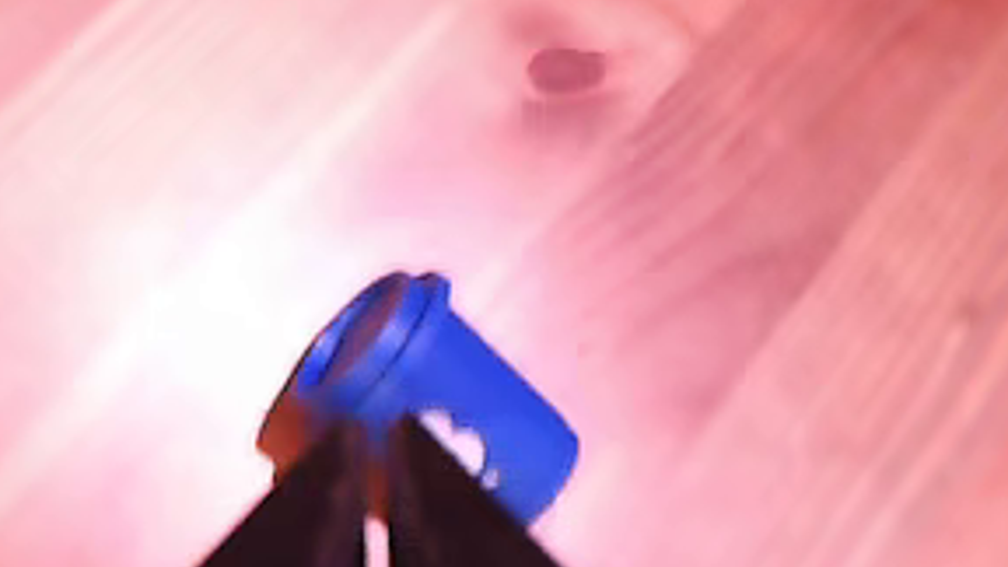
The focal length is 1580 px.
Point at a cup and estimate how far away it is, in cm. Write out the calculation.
Position in the image: (393, 358)
Endpoints: (310, 346), (565, 422)
Apparent size = sqrt((565 - 310)**2 + (422 - 346)**2) = 266 px
Real size ~ 4.7 cm
Depth = focal length * real size / apparent size = 1580 * 4.7 / 266 = 27.9 cm
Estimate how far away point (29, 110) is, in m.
0.297
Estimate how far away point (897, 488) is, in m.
0.306
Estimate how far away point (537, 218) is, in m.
0.311
